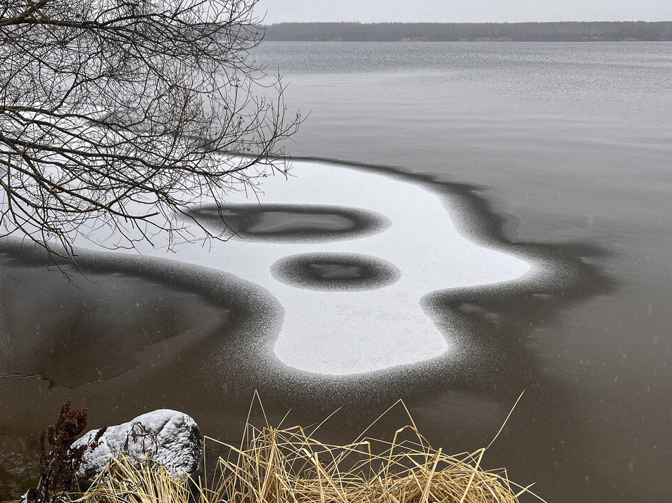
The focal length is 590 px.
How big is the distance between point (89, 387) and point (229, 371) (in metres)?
1.05

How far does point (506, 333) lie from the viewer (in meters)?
5.23

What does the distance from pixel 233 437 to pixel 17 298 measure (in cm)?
332

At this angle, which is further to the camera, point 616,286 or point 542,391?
point 616,286

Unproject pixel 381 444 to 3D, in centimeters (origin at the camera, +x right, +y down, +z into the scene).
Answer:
(30, 127, 387)

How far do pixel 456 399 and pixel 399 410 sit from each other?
444 mm

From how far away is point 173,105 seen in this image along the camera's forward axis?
5518mm

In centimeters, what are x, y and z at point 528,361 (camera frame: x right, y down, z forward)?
(158, 90, 479)

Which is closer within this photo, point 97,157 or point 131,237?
point 97,157

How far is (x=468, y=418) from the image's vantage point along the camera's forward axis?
13.5ft

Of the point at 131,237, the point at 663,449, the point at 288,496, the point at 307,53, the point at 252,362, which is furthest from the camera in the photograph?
the point at 307,53

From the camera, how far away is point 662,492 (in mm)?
3402

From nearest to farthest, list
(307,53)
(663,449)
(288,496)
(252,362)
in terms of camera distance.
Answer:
(288,496) < (663,449) < (252,362) < (307,53)

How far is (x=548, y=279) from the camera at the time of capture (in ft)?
20.8

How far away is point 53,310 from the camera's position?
5.81m

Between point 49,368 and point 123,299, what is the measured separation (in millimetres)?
1340

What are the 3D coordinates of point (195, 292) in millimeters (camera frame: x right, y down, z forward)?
(-1466, 432, 6216)

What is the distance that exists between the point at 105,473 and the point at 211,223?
5.69 m

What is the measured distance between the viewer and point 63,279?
6.58 metres

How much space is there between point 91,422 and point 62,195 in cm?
629

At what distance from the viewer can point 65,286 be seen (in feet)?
21.0

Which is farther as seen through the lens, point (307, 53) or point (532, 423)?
point (307, 53)

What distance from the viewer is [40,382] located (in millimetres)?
4613
